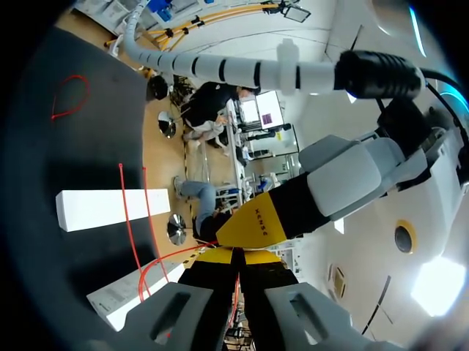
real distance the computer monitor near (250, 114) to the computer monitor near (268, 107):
30 cm
